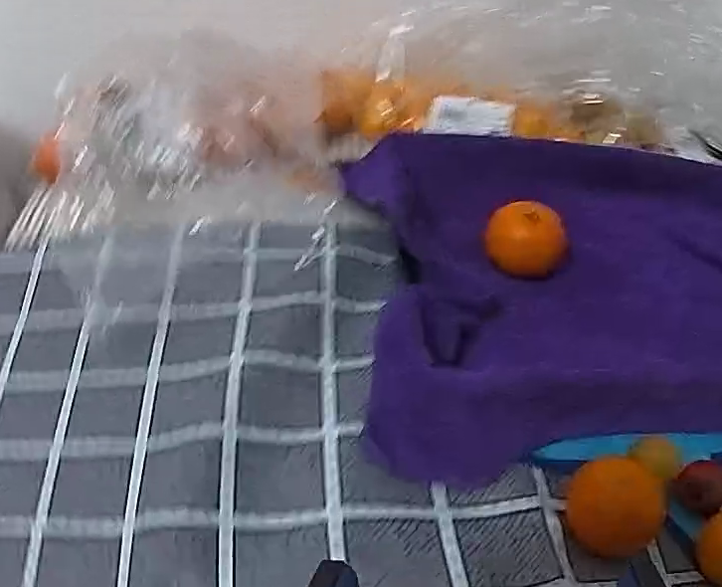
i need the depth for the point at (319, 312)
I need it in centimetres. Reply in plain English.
Looks like 30.2 cm.
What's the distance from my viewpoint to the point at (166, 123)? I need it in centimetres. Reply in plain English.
Roughly 35.6 cm from the viewpoint.
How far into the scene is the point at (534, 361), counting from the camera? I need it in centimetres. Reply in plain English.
It's about 27.7 cm away.
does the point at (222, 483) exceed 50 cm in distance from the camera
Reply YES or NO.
NO
